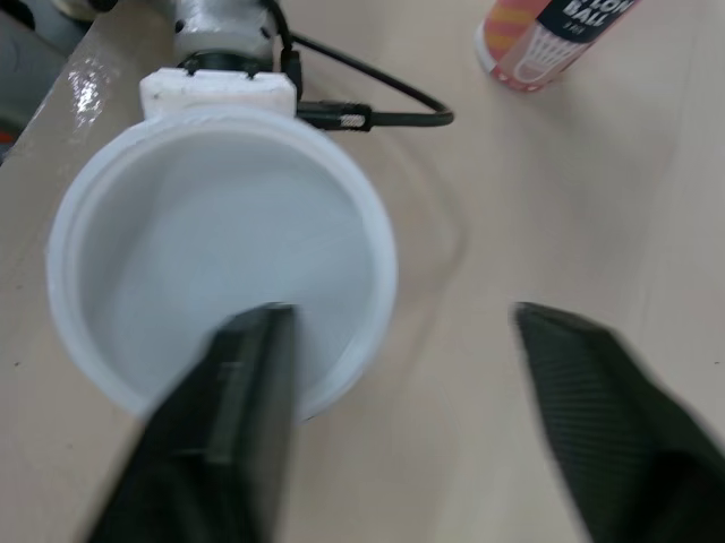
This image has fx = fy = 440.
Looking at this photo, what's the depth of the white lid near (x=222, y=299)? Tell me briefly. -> I'd say 103 mm.
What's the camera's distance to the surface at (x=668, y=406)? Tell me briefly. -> Depth: 65 mm.
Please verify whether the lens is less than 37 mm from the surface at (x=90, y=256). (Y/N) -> N
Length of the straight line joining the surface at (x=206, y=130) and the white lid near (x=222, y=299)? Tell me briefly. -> They're about 38 mm apart.
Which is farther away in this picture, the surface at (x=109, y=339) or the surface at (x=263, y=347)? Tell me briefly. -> The surface at (x=109, y=339) is more distant.
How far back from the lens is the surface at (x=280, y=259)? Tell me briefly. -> I'd estimate 102 mm.
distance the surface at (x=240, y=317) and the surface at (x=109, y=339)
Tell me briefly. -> Roughly 32 mm.
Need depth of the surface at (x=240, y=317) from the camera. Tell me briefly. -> 81 mm.
